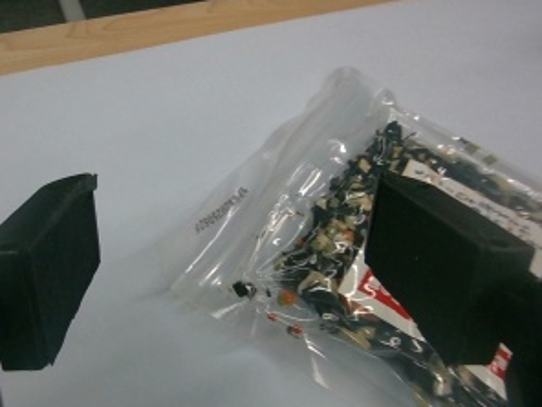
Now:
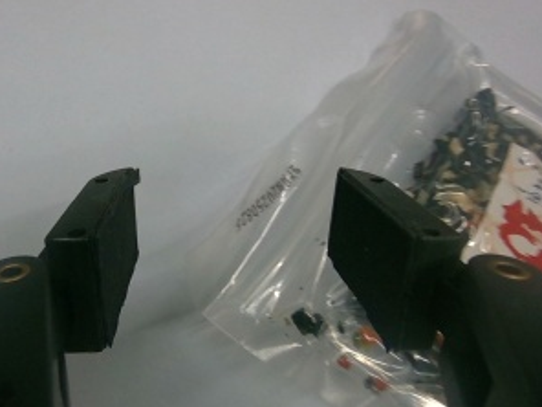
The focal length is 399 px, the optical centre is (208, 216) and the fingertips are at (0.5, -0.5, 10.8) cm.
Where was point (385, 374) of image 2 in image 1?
[298, 322]
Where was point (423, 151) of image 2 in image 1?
[339, 169]
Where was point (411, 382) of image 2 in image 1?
[317, 325]
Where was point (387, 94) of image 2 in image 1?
[313, 131]
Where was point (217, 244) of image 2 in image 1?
[184, 244]
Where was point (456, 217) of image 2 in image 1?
[360, 214]
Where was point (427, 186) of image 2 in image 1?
[338, 194]
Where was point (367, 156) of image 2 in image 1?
[294, 177]
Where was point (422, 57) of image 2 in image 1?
[342, 102]
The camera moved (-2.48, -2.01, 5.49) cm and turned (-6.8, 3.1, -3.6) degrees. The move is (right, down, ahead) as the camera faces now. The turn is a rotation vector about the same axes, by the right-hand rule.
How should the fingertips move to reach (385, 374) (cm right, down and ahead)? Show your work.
Match in image 1: (298, 322)
Lens distortion: small
With the camera's turn undone = (298, 322) rotated by (6.8, -3.1, 3.6) degrees = (269, 276)
Disparity in x = 269 - 385 = -116 px
Pixels from centre = 269 - 208 = 61 px
Depth = (focal length * move right - pixels from centre * move ahead) / disparity = (399 * (-2.48) - 61 * 5.49) / (-116) = (-989.52 - 334.89) / (-116) = -1324.41 / (-116) = 11.4 cm
Right of the camera = (x - centre x) * depth / focal length = (385 - 208) * 11.4 / 399 = 5.1 cm
Down from the camera = (y - centre y) * depth / focal length = (374 - 216) * 11.4 / 399 = 4.5 cm
Offset = (right, down, depth) - fingertips = (5.1, 4.5, 11.4) - (0.5, -0.5, 10.8) = (4.6, 5.0, 0.6) cm
Between the fingers? no
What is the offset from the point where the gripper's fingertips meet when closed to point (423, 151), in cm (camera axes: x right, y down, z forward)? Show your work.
Match in image 1: (339, 169)
Lens distortion: small
With the camera's turn undone = (339, 169) rotated by (6.8, -3.1, 3.6) degrees = (322, 129)
Disparity in x = 322 - 423 = -101 px
Pixels from centre = 322 - 208 = 114 px
Depth = (focal length * move right - pixels from centre * move ahead) / disparity = (399 * (-2.48) - 114 * 5.49) / (-101) = (-989.52 - 625.86) / (-101) = -1615.38 / (-101) = 16.0 cm
Right of the camera = (x - centre x) * depth / focal length = (423 - 208) * 16.0 / 399 = 8.6 cm
Down from the camera = (y - centre y) * depth / focal length = (151 - 216) * 16.0 / 399 = -2.6 cm
Offset = (right, down, depth) - fingertips = (8.6, -2.6, 16.0) - (0.5, -0.5, 10.8) = (8.1, -2.1, 5.2) cm
Between the fingers? no
